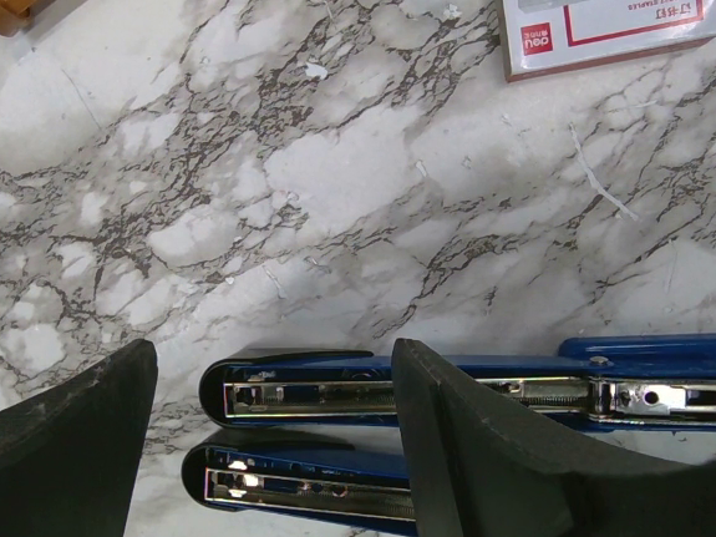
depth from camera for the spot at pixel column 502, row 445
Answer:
Roughly 78 millimetres
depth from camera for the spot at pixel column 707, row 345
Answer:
Roughly 208 millimetres
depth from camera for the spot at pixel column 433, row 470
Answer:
Roughly 108 millimetres
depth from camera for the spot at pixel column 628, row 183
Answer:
Roughly 211 millimetres
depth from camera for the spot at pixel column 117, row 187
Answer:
Roughly 224 millimetres
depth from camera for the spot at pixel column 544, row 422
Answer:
Roughly 91 millimetres
